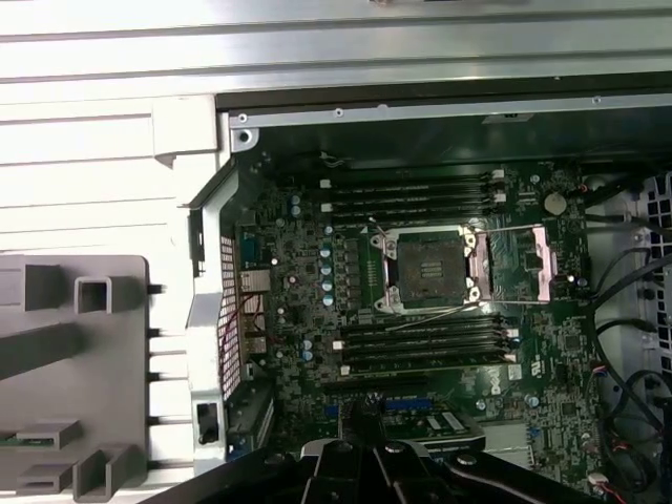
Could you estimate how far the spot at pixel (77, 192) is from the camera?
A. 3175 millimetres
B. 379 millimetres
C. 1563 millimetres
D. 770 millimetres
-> B.
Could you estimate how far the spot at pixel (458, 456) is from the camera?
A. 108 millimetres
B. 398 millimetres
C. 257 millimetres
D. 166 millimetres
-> A.
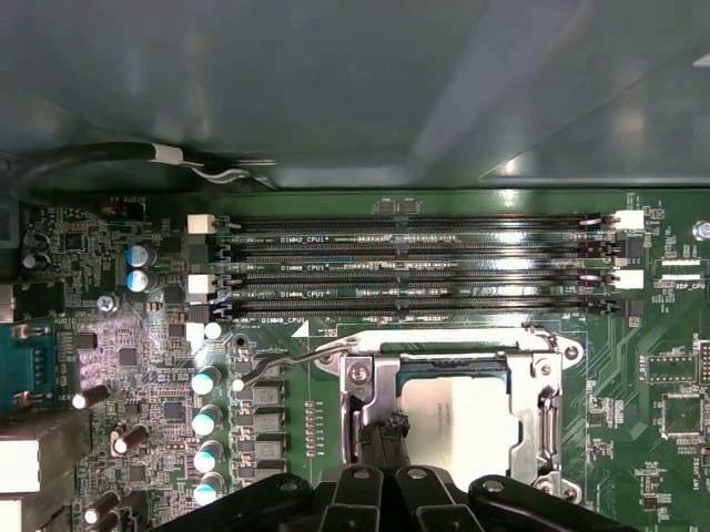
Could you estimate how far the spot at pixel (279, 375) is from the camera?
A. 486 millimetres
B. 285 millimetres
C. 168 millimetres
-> C.
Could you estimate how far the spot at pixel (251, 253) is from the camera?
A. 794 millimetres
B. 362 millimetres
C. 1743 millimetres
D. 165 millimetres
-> D.
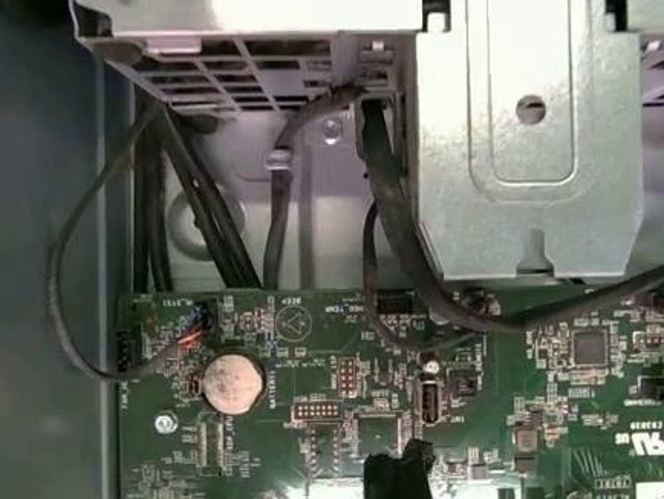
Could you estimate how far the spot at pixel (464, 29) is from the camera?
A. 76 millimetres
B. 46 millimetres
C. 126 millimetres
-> C.
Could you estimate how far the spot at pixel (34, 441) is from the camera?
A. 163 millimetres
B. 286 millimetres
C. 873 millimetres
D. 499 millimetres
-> A.
